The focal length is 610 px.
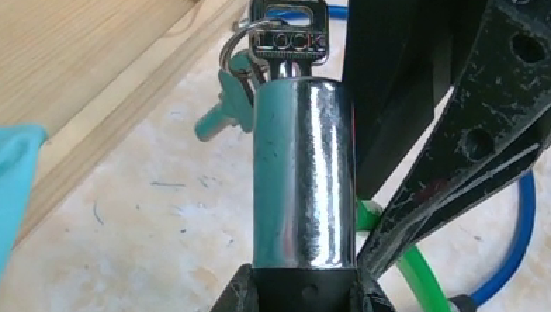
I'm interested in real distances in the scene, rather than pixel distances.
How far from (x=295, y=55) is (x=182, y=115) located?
358mm

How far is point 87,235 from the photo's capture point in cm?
40.4

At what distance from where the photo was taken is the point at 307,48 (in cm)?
13.6

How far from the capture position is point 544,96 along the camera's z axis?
0.406ft

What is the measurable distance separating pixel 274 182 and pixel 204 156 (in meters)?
0.351

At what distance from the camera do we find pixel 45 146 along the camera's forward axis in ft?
1.224

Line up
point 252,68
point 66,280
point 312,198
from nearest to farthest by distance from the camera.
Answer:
point 312,198, point 252,68, point 66,280

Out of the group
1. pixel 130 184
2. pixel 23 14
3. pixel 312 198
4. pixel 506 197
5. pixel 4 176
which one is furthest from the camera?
pixel 506 197

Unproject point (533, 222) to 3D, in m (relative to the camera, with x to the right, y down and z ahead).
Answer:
(0.234, 0.060, 0.536)

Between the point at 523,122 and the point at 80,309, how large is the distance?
1.034ft

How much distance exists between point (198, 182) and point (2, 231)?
0.504ft

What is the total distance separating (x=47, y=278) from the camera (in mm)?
379

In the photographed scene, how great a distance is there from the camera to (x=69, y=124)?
38.7 cm

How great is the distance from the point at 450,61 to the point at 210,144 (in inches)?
12.68

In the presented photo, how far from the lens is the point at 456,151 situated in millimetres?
151

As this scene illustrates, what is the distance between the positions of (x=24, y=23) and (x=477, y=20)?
0.420 metres

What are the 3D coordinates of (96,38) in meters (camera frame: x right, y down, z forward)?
(-0.141, -0.092, 0.496)

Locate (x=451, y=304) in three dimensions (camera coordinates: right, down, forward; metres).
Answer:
(0.130, 0.109, 0.433)

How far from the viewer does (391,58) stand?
152mm

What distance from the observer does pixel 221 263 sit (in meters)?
0.421

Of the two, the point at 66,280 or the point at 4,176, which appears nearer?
the point at 4,176

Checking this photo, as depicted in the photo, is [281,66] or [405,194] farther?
[405,194]
